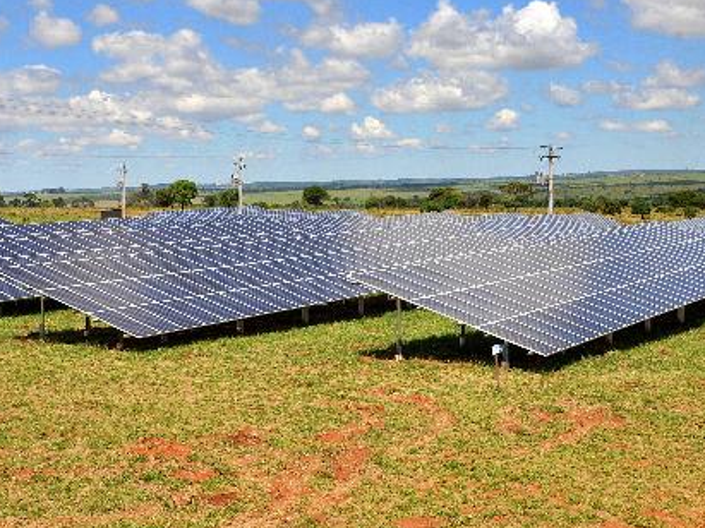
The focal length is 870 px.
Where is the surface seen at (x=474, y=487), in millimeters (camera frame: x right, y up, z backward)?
(2652, -4872, -19177)

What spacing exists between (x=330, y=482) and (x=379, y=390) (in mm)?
7966

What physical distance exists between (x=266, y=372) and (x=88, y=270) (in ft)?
40.2

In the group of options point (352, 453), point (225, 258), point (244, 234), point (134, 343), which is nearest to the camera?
point (352, 453)

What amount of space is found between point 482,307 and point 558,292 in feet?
16.6

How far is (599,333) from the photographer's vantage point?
30.6 m

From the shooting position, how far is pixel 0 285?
141 ft

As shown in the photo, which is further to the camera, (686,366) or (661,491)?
(686,366)

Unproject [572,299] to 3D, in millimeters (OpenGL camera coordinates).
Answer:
(8564, -1367, -34125)

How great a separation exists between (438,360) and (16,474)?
52.1ft

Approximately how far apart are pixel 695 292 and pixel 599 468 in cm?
2127

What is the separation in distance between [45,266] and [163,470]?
19.7 meters

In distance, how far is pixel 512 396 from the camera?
86.0 ft

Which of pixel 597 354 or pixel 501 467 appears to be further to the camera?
pixel 597 354

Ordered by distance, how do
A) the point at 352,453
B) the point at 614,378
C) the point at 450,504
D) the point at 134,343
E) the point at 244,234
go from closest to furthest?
the point at 450,504 < the point at 352,453 < the point at 614,378 < the point at 134,343 < the point at 244,234

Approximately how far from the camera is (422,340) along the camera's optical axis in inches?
1401

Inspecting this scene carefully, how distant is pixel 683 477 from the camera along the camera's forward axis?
1966 cm

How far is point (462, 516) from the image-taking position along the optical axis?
17.6 metres

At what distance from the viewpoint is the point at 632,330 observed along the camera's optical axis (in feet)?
123

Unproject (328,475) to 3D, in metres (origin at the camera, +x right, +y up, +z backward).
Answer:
(-0.55, -4.81, -19.98)

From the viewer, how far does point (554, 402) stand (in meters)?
25.7

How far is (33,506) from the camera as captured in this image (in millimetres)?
18164
